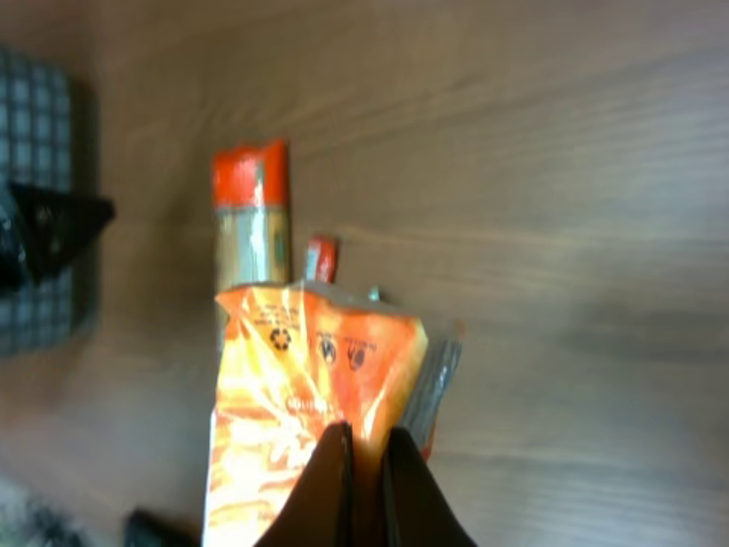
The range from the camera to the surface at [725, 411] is 30.8 cm.
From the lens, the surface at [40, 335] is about 59.0 cm away.
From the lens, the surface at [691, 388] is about 31.7 cm away.
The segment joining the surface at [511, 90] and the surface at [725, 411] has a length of 26.4 cm.
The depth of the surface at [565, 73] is 34.9 cm.
